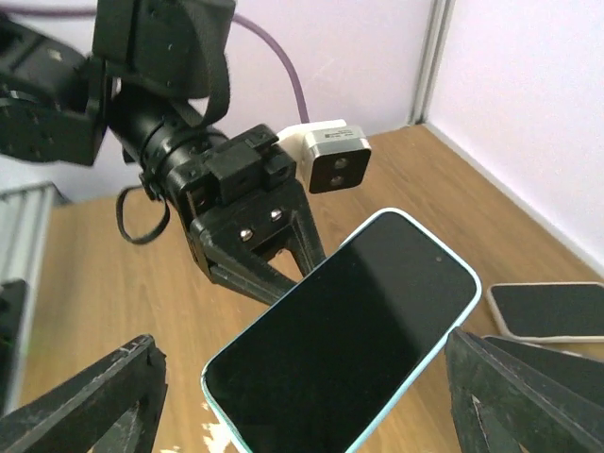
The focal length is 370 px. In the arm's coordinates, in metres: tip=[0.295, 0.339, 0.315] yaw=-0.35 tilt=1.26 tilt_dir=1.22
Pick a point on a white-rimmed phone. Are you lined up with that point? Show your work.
White-rimmed phone: pixel (309, 379)
Where the gripper would land, going straight down: (301, 451)
Error right in the image ≈ 0.004 m
Error up in the image ≈ 0.028 m
Image right, in the arm's axes = (cos(yaw), sin(yaw)) = (cos(-0.35), sin(-0.35)) = (0.939, -0.343)
Image up, in the arm's axes = (-sin(yaw), cos(yaw)) = (0.343, 0.939)
Move = error right × image right + error up × image up = 0.004 × (0.939, -0.343) + 0.028 × (0.343, 0.939) = (0.013, 0.025) m
Target = tip + move = (0.295, 0.339) + (0.013, 0.025) = (0.308, 0.364) m
Length of the move = √(0.013² + 0.025²) = 0.028 m
Lined up (within 0.02 m)? 0.028 ≥ 0.02, so no
